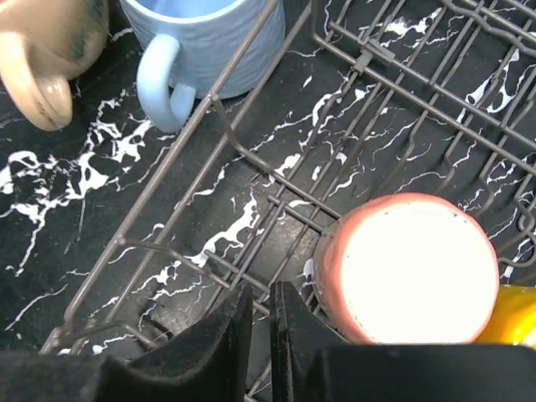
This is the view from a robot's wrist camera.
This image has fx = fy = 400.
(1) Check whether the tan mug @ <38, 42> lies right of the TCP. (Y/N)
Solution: N
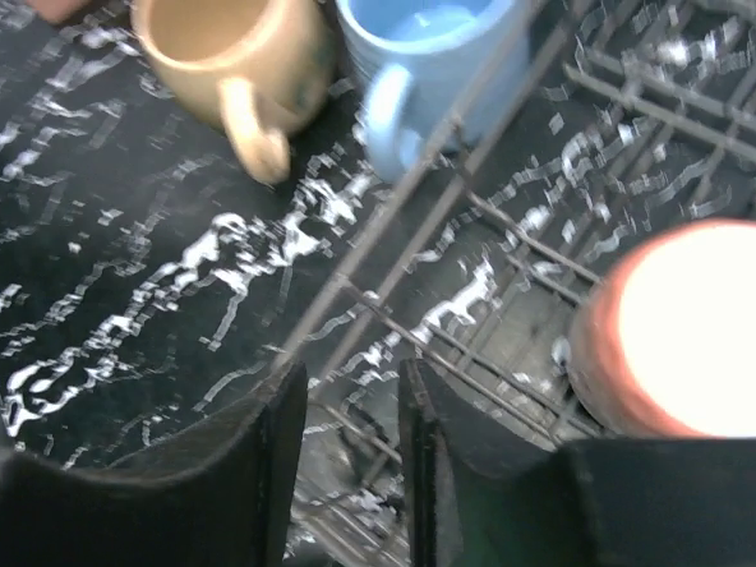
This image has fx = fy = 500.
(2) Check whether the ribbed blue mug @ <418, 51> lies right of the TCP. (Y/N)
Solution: Y
